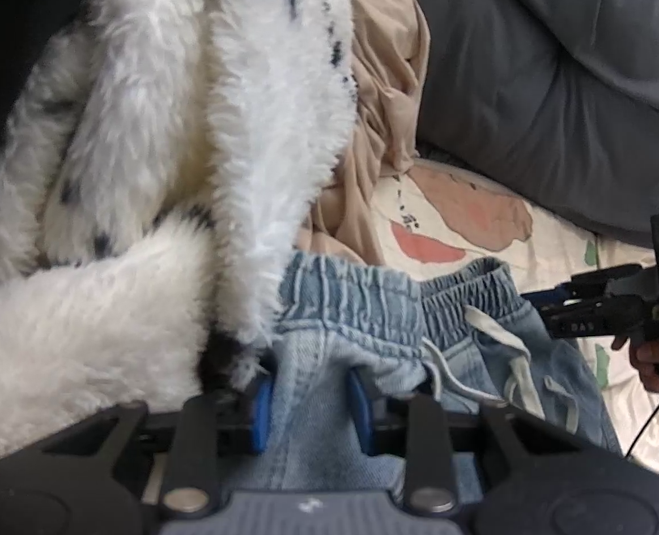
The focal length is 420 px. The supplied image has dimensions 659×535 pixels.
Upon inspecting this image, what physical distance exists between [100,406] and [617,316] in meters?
0.378

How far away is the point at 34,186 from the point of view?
0.087 metres

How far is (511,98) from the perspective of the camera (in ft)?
1.324

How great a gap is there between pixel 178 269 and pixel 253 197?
0.028 m

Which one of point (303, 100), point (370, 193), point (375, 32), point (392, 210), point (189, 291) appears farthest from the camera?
point (392, 210)

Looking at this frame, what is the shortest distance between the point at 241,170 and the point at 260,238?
2.1 cm

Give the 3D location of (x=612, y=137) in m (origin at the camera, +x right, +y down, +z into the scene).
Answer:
(0.370, -0.171, 0.440)

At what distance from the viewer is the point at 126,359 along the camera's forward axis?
9.2cm

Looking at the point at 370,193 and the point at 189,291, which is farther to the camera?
the point at 370,193

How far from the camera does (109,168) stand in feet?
0.292

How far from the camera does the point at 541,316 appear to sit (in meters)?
0.346

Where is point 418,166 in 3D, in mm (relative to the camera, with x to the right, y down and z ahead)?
(97, -110, 444)

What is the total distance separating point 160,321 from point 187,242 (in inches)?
0.88

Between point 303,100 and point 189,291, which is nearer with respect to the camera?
point 189,291

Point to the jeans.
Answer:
[433,332]

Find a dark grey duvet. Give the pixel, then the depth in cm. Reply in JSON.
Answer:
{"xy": [569, 48], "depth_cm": 36.3}

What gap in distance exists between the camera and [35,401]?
0.254 feet

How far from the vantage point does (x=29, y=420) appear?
0.251 ft

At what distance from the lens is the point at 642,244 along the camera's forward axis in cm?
56.9

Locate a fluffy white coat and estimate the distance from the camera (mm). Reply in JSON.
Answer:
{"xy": [178, 218], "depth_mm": 111}
